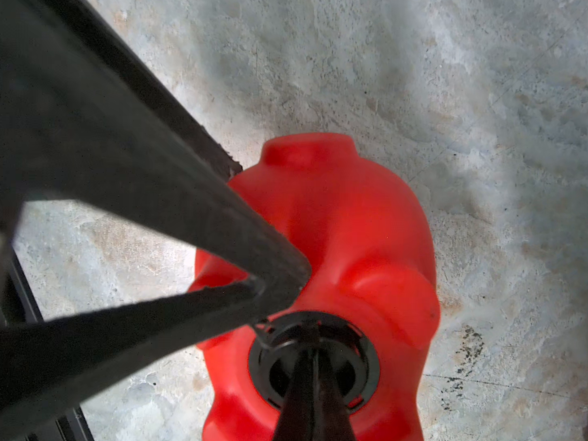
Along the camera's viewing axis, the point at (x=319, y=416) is 2.7 in out.
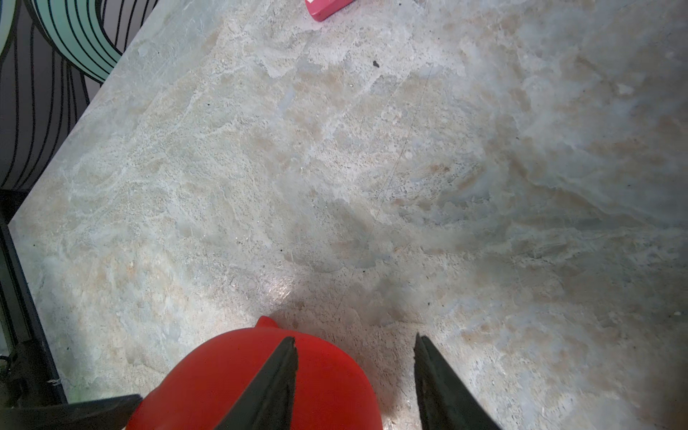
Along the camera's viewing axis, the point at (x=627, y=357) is 4.8 in out.
